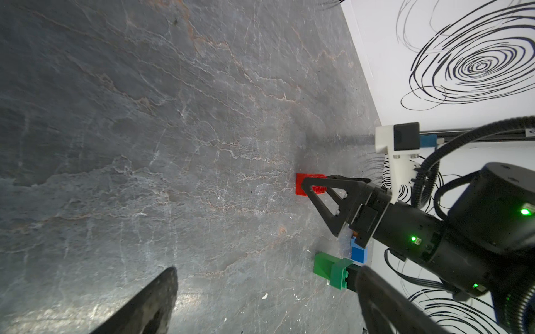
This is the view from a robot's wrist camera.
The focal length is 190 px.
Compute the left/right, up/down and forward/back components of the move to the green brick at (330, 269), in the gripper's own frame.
right by 11.5 centimeters; down by 21.1 centimeters; forward by 15.9 centimeters
